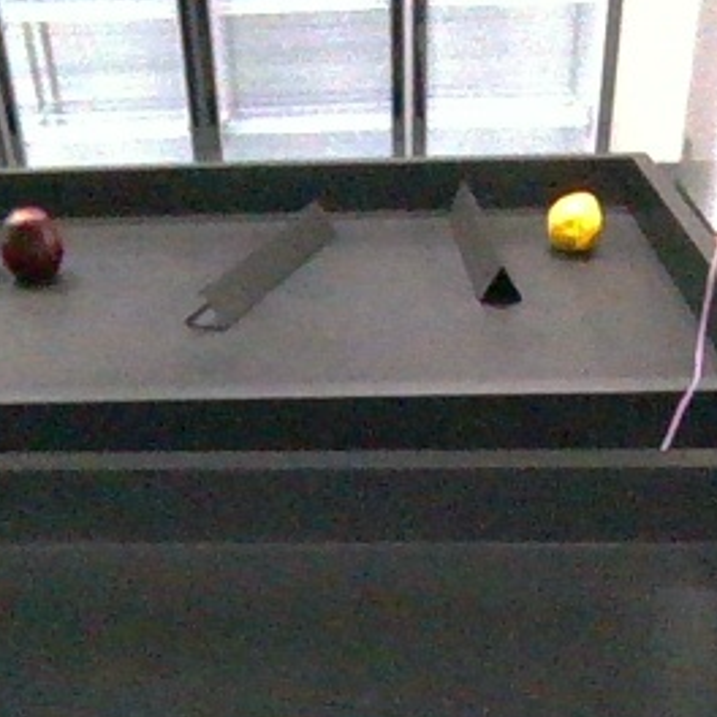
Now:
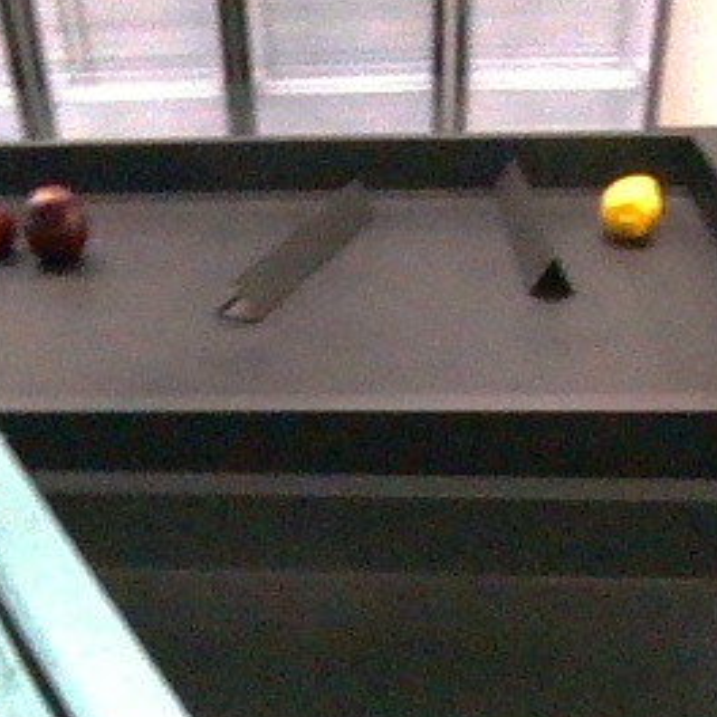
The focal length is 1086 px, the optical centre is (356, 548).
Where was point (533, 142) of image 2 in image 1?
[483, 165]
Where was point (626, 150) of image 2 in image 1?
[569, 172]
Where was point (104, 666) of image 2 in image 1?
moved
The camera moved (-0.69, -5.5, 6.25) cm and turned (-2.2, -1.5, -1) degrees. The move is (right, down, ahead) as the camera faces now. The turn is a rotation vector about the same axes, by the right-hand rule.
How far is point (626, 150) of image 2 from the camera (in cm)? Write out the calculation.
Match in image 1: (569, 172)
Lens distortion: small
With the camera's turn undone = (569, 172) rotated by (2.2, 1.5, 1) degrees = (609, 126)
Parallax in y = 126 - 150 = -24 px
Pixels from centre = 126 - 548 = -422 px
Depth = (focal length * move down - pixels from centre * move ahead) / parallax = (1086 * (-5.5) - (-422) * 6.25) / (-24) = (-5973 - (-2637.5)) / (-24) = -3335.5 / (-24) = 139.0 cm
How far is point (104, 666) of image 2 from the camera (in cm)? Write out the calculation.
Match in image 1: it moved, so can't triangulate
Depth by eye: about 24.7 cm
